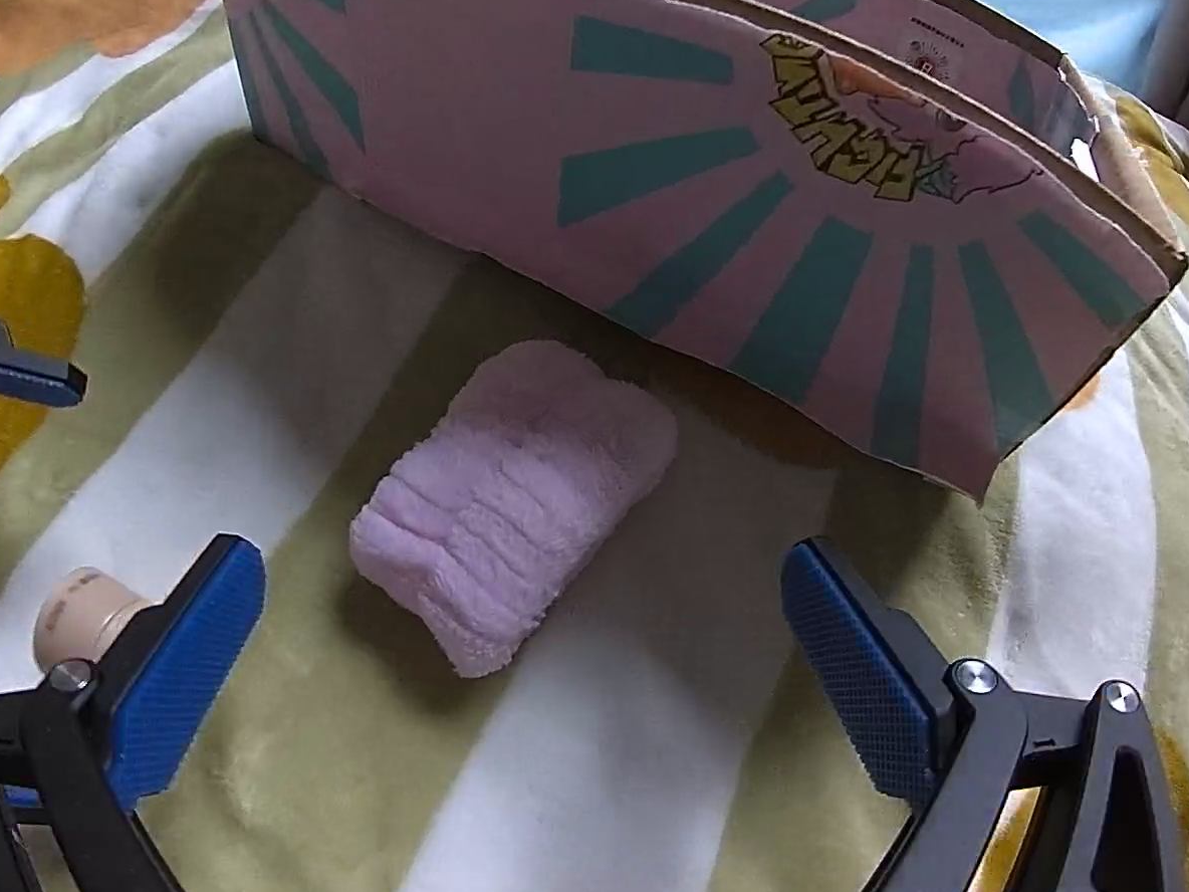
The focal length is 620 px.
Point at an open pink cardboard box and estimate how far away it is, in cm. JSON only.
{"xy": [670, 166], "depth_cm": 14.0}
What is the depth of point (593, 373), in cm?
16.0
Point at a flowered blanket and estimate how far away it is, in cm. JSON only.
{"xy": [338, 738], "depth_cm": 12.4}
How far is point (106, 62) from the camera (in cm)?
30.4
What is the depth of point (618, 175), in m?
0.15
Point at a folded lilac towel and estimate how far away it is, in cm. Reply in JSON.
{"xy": [519, 497], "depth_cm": 13.4}
